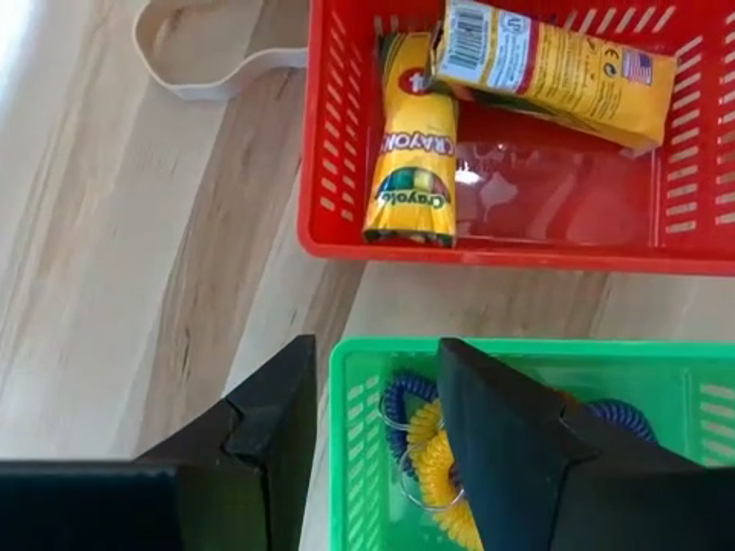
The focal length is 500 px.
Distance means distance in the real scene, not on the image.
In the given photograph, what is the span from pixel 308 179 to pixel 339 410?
7.8 centimetres

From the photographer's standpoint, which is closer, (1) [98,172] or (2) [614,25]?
(2) [614,25]

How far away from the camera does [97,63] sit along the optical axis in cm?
24.0

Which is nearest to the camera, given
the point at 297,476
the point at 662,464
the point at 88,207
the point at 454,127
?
the point at 662,464

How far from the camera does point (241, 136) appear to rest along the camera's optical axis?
0.231 metres

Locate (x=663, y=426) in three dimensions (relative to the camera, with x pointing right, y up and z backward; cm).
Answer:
(11.8, -6.1, -20.6)

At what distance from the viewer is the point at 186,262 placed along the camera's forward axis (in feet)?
0.754

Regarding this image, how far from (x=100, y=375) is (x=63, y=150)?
11.5cm

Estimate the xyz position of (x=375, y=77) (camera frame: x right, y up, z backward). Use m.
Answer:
(0.003, 0.084, -0.211)

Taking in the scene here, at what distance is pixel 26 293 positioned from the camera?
0.775 feet

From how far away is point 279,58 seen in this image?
22.7 centimetres

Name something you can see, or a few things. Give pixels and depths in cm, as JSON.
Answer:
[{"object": "green basket", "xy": [723, 375], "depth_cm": 18.7}, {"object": "red basket", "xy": [326, 138], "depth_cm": 18.1}]

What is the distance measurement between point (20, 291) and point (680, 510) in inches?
11.02

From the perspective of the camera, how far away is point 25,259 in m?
0.237

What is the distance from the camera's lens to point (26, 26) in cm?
24.4

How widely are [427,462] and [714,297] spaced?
13.5 cm

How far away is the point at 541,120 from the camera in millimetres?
215

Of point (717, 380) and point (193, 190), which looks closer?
point (717, 380)
